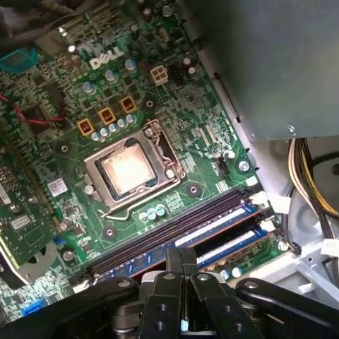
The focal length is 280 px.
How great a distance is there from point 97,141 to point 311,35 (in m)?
0.156

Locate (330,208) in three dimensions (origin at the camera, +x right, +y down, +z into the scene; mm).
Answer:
(128, 31, 226)

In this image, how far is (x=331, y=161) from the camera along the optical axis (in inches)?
9.24

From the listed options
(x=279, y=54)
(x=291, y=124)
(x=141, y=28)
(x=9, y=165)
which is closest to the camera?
(x=279, y=54)

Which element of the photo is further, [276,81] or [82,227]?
[82,227]

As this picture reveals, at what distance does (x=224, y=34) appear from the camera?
0.177 meters

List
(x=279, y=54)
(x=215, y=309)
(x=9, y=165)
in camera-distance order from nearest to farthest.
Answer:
(x=215, y=309), (x=279, y=54), (x=9, y=165)

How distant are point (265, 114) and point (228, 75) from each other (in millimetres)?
46

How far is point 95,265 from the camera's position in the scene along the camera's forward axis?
0.218 metres

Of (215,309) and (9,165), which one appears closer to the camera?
(215,309)

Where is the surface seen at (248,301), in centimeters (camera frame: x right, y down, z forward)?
(2.9, 4.9, 10.3)

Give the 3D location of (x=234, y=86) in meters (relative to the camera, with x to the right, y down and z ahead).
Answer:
(0.047, -0.060, 0.206)

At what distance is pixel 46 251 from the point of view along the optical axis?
188 millimetres

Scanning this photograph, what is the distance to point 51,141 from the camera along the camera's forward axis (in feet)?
0.703

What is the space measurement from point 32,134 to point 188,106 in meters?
0.124

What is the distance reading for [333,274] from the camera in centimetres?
22.3

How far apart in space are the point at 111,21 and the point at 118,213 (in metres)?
0.148

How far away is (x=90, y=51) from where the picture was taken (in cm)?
21.1

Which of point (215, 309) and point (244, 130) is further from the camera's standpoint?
point (244, 130)

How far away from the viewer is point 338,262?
217mm

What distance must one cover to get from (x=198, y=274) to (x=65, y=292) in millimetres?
149

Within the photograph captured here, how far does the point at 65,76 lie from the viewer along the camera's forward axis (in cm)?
21.2

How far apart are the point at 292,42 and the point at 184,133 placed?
110 mm
